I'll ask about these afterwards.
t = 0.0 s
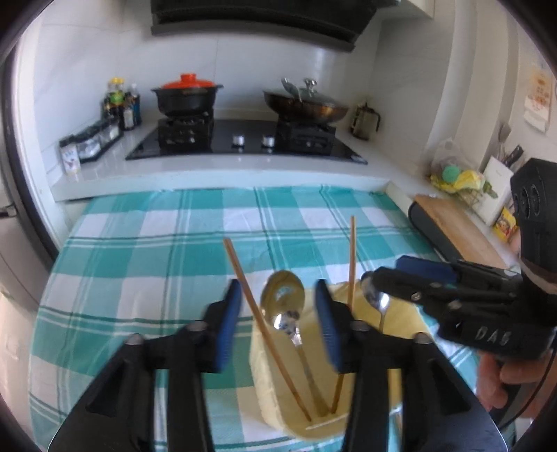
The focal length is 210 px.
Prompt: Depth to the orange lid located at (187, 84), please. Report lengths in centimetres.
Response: Around 50.8 cm.

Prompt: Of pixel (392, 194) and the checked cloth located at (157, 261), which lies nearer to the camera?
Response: The checked cloth located at (157, 261) is closer.

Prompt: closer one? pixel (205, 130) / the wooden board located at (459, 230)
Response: Closer: the wooden board located at (459, 230)

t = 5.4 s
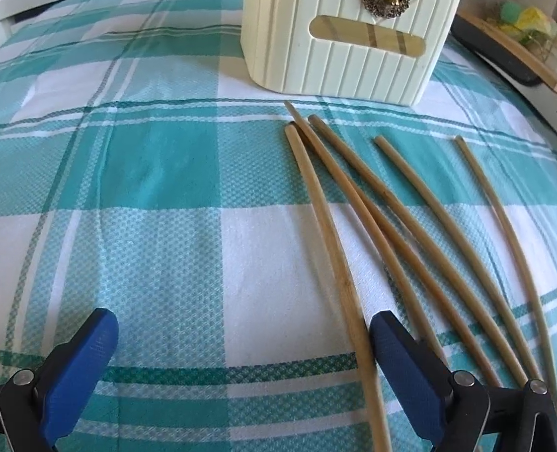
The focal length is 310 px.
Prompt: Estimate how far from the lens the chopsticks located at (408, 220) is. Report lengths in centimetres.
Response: Looks like 15.6 cm.

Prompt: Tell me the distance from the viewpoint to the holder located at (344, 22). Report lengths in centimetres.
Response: The depth is 17.3 cm.

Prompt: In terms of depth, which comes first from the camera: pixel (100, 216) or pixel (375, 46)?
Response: Pixel (100, 216) sits closer.

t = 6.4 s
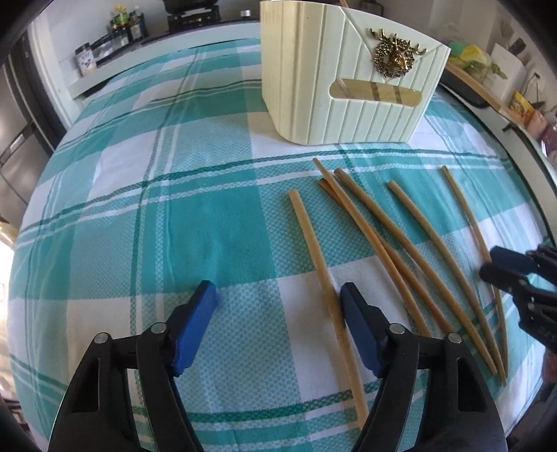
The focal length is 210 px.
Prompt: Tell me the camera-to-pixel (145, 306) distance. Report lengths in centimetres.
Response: It's roughly 11.0 cm from the lens.

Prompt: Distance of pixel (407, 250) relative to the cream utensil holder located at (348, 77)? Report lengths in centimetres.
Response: Around 13.1 cm, point to point.

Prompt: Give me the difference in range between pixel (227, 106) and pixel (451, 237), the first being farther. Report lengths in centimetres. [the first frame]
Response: Just about 47.1 cm.

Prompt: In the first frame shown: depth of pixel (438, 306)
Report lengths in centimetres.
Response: It's roughly 8.6 cm from the lens.

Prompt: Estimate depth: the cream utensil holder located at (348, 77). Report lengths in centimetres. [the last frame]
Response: It's roughly 12.0 cm from the lens.

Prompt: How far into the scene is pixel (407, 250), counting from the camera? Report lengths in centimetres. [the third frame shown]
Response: 12.9 cm.

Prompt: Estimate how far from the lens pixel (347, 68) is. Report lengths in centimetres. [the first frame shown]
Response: Depth: 81.2 cm.

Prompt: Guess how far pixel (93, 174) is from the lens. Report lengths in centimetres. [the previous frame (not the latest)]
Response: Close to 14.5 cm.

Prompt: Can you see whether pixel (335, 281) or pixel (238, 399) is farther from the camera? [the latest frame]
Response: It would be pixel (335, 281).

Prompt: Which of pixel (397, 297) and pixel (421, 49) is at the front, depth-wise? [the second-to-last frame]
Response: Pixel (397, 297), I think.

